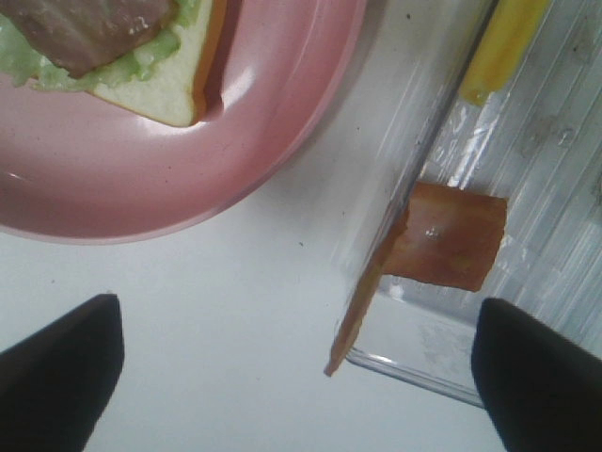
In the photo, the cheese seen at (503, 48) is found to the right of the gripper.
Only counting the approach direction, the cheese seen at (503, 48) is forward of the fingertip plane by 25 millimeters.
